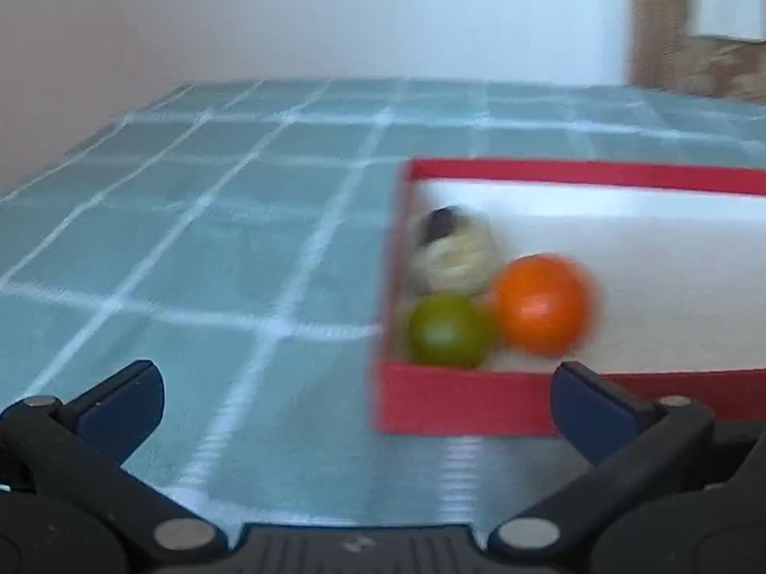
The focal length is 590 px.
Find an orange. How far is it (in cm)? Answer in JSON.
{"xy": [541, 298], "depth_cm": 21.8}
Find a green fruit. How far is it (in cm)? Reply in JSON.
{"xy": [450, 330], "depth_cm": 21.0}
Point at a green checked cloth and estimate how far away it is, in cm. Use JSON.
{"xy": [209, 238], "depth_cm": 34.4}
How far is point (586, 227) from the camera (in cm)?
32.8
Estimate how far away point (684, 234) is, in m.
0.317
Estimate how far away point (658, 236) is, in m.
0.316
